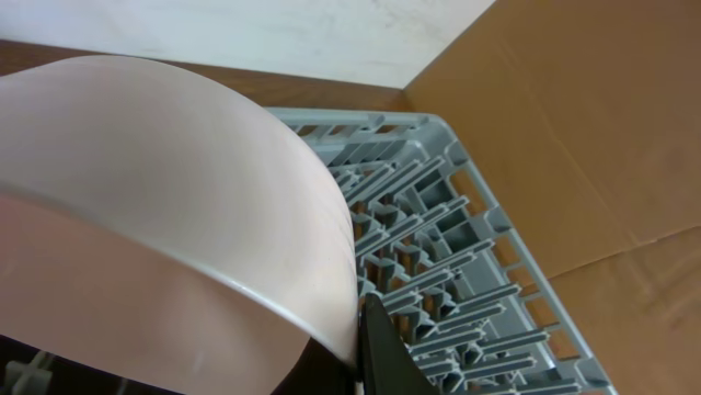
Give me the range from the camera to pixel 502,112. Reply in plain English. Relative to the camera, pixel 502,112 sits at a depth of 56.0 centimetres.
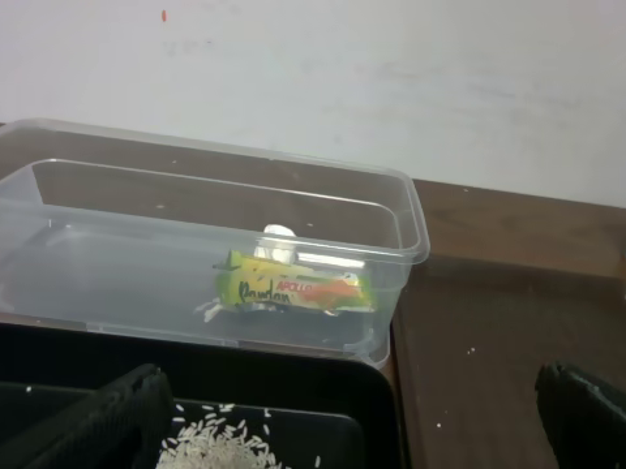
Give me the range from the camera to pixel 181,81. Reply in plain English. Relative to the camera, pixel 181,81 sits at a depth of 56.2 centimetres.
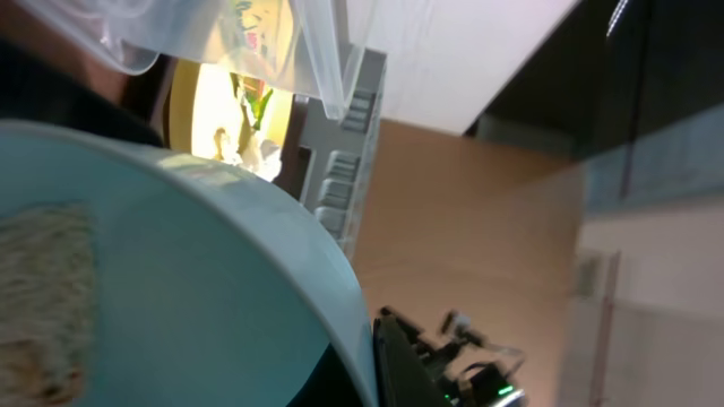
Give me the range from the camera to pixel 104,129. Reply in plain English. Relative to the camera, pixel 104,129 sits at a depth of 13.2 centimetres.
